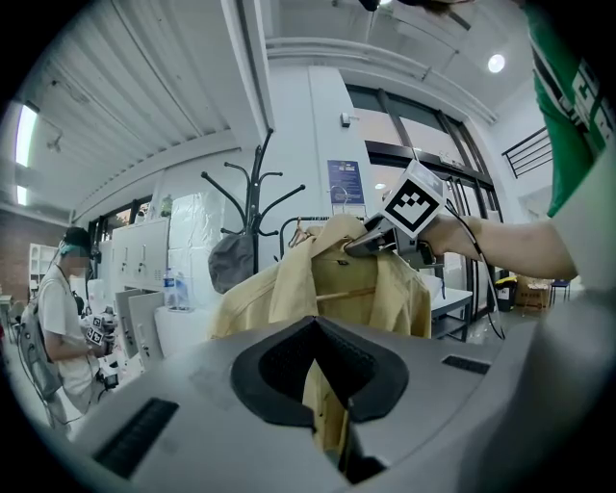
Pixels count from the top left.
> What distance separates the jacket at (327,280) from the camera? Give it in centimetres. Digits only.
25.3
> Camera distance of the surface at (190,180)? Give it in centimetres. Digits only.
119.2
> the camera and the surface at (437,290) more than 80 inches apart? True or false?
false
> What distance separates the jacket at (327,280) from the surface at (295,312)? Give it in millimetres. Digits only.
94
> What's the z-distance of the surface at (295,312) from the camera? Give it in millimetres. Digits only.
177
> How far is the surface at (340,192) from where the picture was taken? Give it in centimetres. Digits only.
120.9
